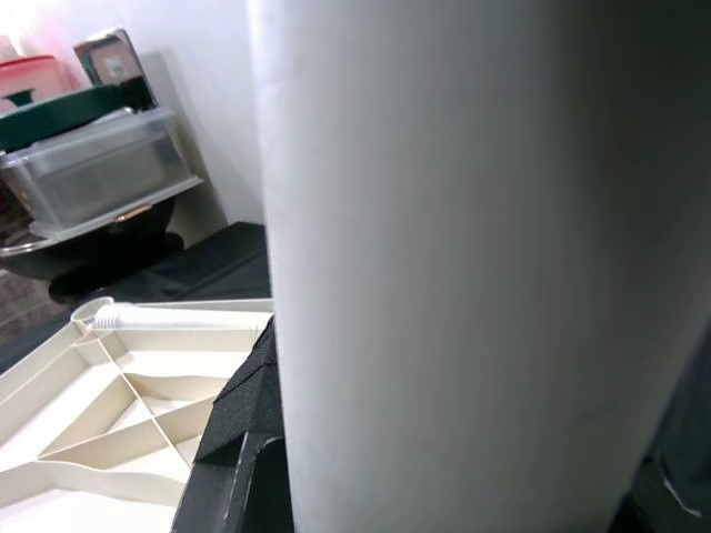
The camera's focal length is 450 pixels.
What is the distance between the camera and the surface at x=164, y=98, in cm? Number only.
Answer: 87.2
The surface at x=152, y=345: less than 80 centimeters from camera?
Answer: yes
Find the depth of the surface at x=468, y=164. Give it in cm. Number only.
Answer: 4.3
please estimate depth for the surface at x=520, y=320
Give it in cm. Number only.
Answer: 4.8
Tell me the distance between the camera and the surface at x=581, y=486. Give it in cm. Number only.
Answer: 5.8
